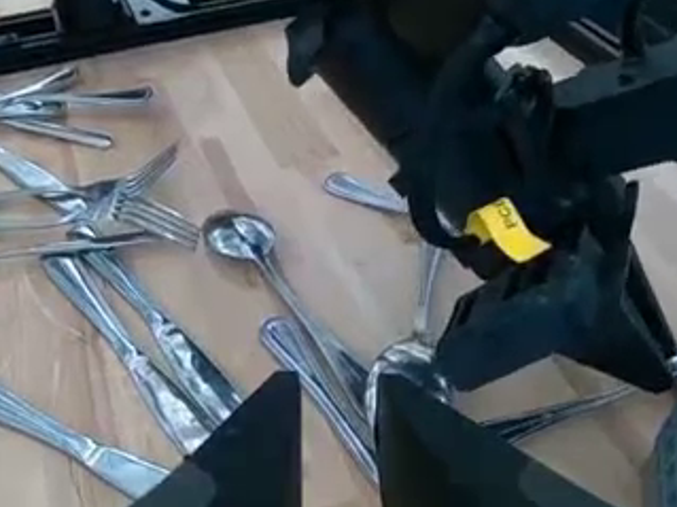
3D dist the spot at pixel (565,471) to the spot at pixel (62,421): 236 millimeters
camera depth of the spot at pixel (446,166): 270 millimeters
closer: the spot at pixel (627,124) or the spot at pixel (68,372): the spot at pixel (627,124)
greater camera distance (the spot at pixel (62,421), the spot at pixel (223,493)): the spot at pixel (62,421)
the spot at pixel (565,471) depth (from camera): 312 millimeters
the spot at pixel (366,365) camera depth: 351 millimeters
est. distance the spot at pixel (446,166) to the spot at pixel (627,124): 64 millimeters
